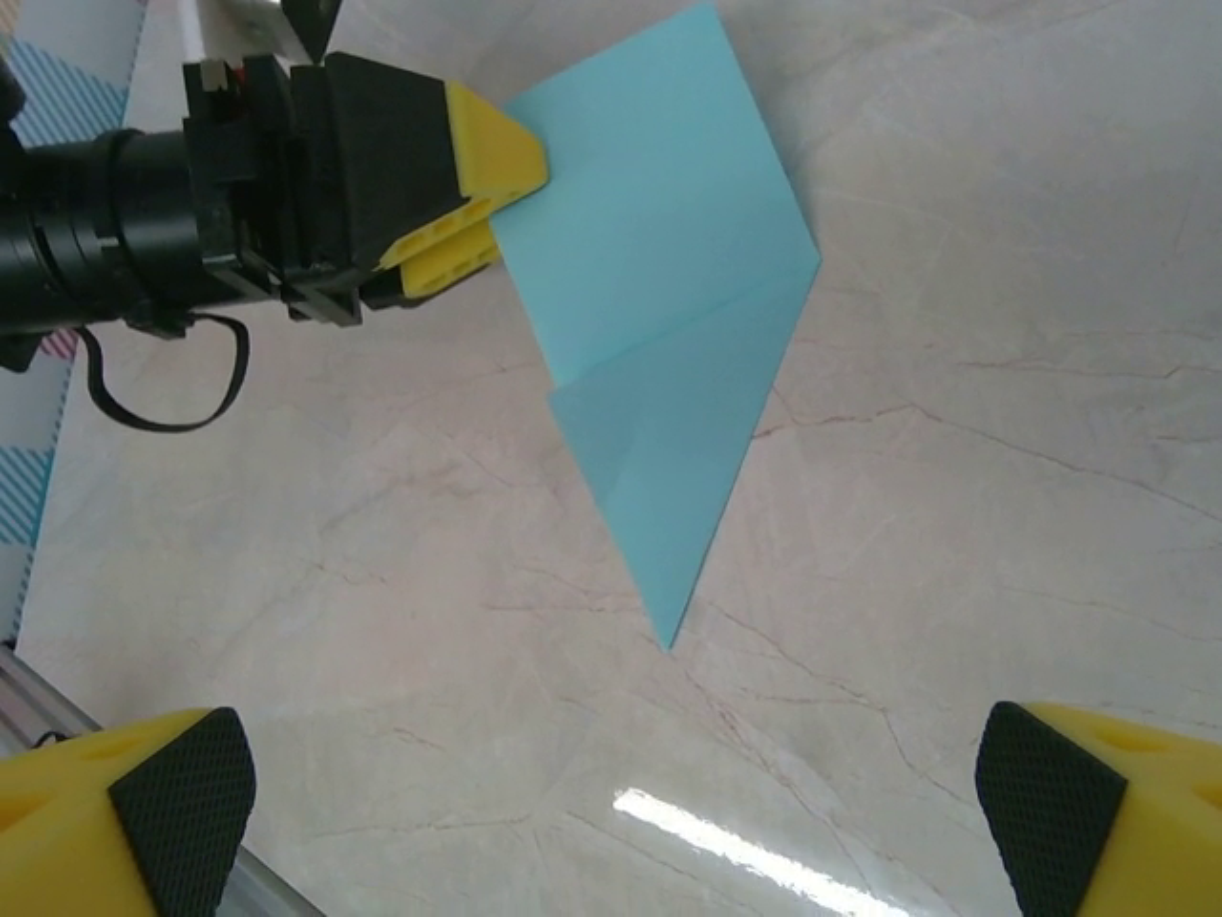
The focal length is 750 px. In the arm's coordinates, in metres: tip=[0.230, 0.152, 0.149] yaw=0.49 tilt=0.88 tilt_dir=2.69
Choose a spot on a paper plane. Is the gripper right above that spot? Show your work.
Paper plane: at (667, 325)
Spot straight below the gripper: (913, 675)
Error right in the image ≈ -0.067 m
Error up in the image ≈ 0.115 m
Image right, in the arm's axes = (cos(yaw), sin(yaw)) = (cos(0.49), sin(0.49)) = (0.882, 0.471)
Image up, in the arm's axes = (-sin(yaw), cos(yaw)) = (-0.471, 0.882)
Move = error right * image right + error up * image up = -0.067 * (0.882, 0.471) + 0.115 * (-0.471, 0.882) = (-0.113, 0.070) m
New position = tip + move = (0.230, 0.152) + (-0.113, 0.070) = (0.117, 0.222) m
Distance to move = sqrt((-0.113)^2 + 0.070^2) = 0.133 m
Lined up (within 0.02 m)? 0.133 >= 0.02, so no
